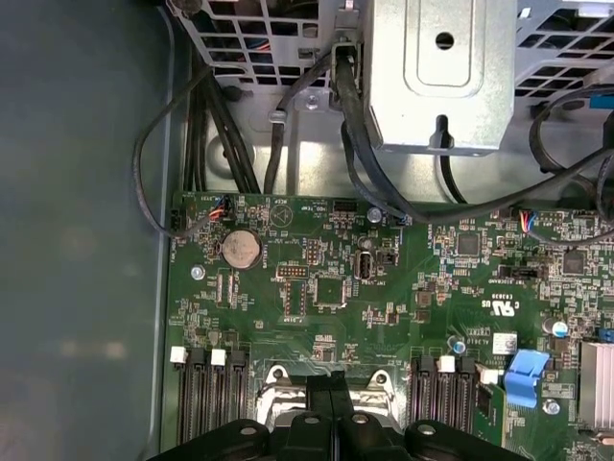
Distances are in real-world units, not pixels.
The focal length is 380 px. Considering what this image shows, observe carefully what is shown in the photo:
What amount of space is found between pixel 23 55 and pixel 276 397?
0.175 meters

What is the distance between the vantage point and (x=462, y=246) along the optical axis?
0.677 feet

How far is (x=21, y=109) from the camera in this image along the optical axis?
104mm

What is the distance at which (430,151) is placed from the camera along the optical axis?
0.134m

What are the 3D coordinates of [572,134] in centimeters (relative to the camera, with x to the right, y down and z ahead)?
(15.7, -5.8, 22.1)

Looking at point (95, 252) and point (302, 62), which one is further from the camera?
point (302, 62)

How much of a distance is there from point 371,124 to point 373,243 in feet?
0.290

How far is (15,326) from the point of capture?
10.4 centimetres

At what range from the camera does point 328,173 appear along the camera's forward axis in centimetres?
22.2

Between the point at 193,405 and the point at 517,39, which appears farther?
the point at 193,405

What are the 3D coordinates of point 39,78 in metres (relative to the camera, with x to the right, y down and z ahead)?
(-0.078, -0.046, 0.110)

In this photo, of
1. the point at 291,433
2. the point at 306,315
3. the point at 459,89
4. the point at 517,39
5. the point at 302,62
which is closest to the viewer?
the point at 291,433

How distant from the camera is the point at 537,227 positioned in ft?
0.677

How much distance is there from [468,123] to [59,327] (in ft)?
0.493

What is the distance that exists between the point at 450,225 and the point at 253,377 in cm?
13.5

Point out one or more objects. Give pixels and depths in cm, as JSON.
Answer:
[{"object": "round coin battery", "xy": [240, 248], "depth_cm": 20.2}, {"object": "cover", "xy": [278, 382], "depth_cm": 20.2}, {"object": "grey perforated drive cage", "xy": [436, 77], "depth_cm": 12.6}, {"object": "blue clip", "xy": [526, 375], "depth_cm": 20.1}]

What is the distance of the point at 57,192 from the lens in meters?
0.120

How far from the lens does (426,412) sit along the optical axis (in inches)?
7.94
